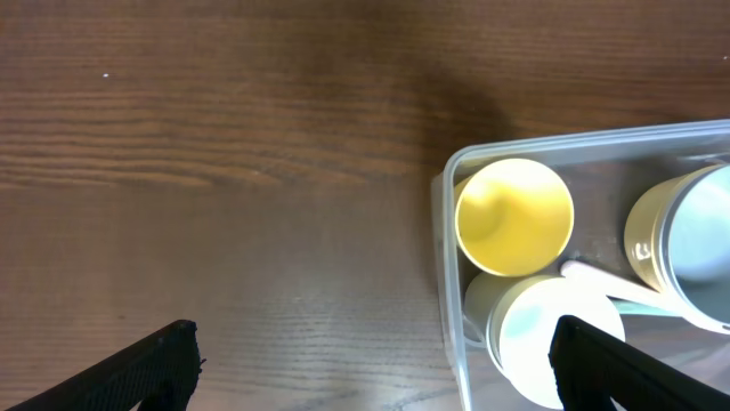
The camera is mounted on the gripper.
Input: Distance of the yellow cup from the gripper fingertips?
[A] 62 millimeters
[B] 233 millimeters
[C] 32 millimeters
[D] 120 millimeters
Output: [B] 233 millimeters
Input: How far is the container at (611, 163) from the end effector fingertips?
[A] 327 millimeters
[B] 151 millimeters
[C] 1521 millimeters
[D] 705 millimeters
Output: [A] 327 millimeters
